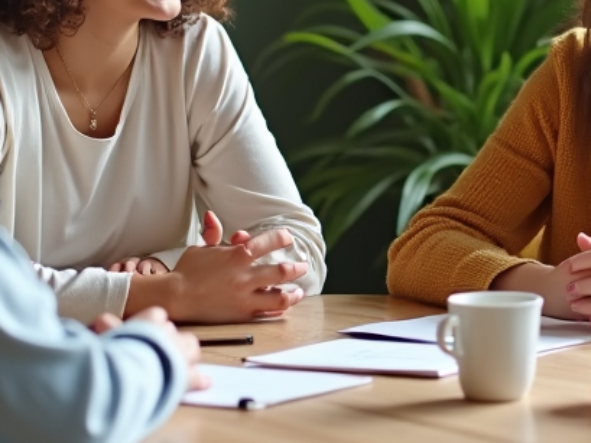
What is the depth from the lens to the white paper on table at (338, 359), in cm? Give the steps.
Edge pixels: (249, 356), (457, 369)
Physical size across the line of sight ~ 21.2 cm
Apparent size = sqrt((457 - 249)**2 + (369 - 356)**2) = 208 px
Focal length ~ 1590 px
Depth = focal length * physical size / apparent size = 1590 * 21.2 / 208 = 162.1 cm
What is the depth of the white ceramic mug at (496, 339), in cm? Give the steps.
Edge pixels: (489, 291), (489, 401)
Physical size across the line of sight ~ 9.9 cm
Apparent size = 401 - 291 = 110 px
Depth = focal length * physical size / apparent size = 1590 * 9.9 / 110 = 143.1 cm
